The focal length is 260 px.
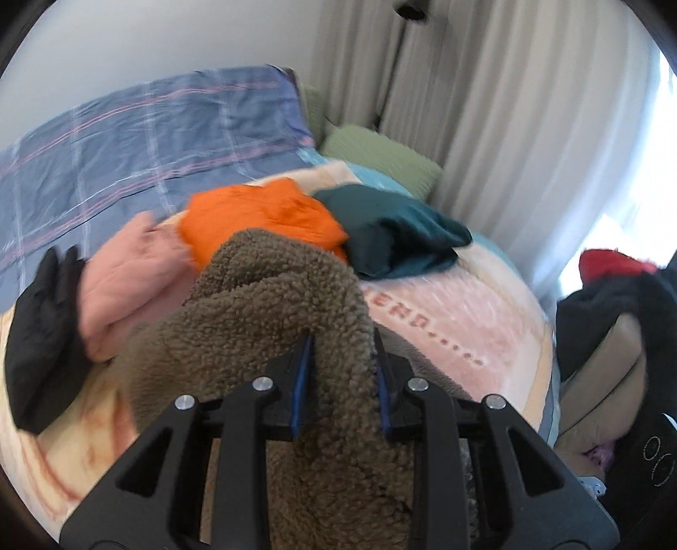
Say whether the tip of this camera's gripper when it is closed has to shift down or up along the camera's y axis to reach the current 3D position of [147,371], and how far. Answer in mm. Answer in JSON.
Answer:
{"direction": "down", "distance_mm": 21}

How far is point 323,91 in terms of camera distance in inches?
50.10

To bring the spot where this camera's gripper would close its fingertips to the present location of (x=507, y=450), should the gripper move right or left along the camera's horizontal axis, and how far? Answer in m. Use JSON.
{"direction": "right", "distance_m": 0.044}

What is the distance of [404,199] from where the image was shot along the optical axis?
45.8 cm

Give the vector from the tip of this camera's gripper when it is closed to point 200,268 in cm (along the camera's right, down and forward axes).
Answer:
(-20.6, -3.6, 22.4)

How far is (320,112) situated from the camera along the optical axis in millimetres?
1246

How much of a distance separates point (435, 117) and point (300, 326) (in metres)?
1.19

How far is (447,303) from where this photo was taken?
0.38 meters

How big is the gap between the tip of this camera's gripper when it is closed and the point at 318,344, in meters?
0.03

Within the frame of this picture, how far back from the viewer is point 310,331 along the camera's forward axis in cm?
11.0

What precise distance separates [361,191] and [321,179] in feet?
0.86

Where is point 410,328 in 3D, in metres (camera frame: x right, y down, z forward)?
(0.101, 0.082, 0.349)

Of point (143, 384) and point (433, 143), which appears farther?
point (433, 143)

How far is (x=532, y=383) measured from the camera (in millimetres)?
314

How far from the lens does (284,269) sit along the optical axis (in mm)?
131

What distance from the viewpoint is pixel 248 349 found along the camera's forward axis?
0.376ft

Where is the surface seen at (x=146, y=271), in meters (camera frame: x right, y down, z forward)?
(-0.262, 0.003, 0.287)

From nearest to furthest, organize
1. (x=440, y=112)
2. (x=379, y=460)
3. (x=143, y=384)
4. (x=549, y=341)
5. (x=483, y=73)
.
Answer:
1. (x=379, y=460)
2. (x=143, y=384)
3. (x=549, y=341)
4. (x=483, y=73)
5. (x=440, y=112)

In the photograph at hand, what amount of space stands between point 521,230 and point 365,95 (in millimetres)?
995

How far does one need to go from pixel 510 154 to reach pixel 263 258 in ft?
3.63

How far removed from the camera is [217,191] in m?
0.49

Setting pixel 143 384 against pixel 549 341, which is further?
pixel 549 341

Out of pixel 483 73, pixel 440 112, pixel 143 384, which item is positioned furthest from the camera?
pixel 440 112

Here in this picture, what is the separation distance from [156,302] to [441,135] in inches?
46.57

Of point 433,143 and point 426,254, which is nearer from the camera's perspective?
point 426,254

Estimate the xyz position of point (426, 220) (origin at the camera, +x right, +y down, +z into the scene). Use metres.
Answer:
(0.156, -0.088, 0.440)

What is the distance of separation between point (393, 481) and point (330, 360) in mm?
54
